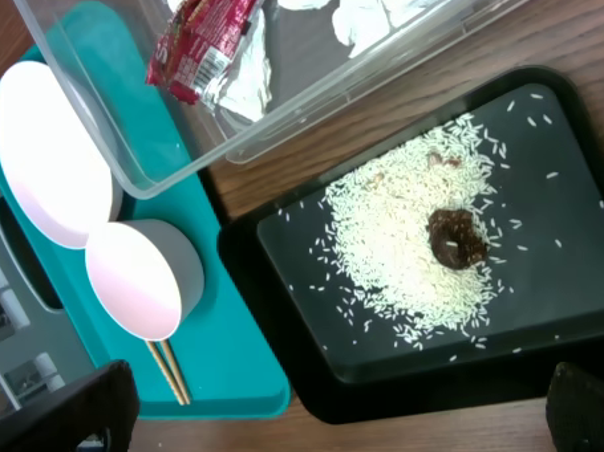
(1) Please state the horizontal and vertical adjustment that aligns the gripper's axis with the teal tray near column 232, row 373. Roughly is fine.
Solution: The in-plane displacement from the gripper axis to the teal tray near column 232, row 373 amounts to 4 inches left and 10 inches down.
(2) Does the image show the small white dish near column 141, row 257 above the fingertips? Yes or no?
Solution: Yes.
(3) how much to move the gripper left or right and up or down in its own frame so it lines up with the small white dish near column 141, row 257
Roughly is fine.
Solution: It's 8 inches left and 5 inches down in the gripper's frame.
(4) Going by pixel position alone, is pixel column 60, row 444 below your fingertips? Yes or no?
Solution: Yes.
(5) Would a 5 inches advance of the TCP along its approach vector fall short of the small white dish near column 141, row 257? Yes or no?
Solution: yes
